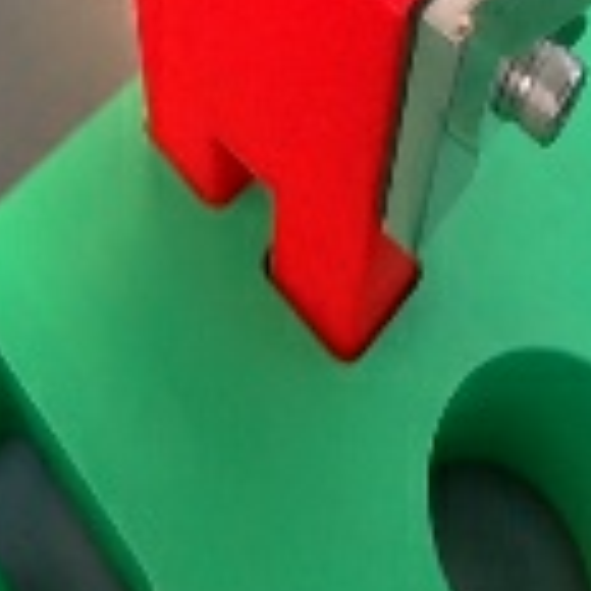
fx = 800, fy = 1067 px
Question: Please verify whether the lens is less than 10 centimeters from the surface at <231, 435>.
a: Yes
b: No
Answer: b

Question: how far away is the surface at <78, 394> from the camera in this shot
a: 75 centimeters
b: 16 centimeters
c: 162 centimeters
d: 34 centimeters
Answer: b

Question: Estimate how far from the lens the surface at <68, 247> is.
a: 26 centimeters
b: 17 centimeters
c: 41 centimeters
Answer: b

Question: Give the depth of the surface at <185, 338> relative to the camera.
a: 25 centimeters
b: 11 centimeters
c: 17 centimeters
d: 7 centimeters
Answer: c

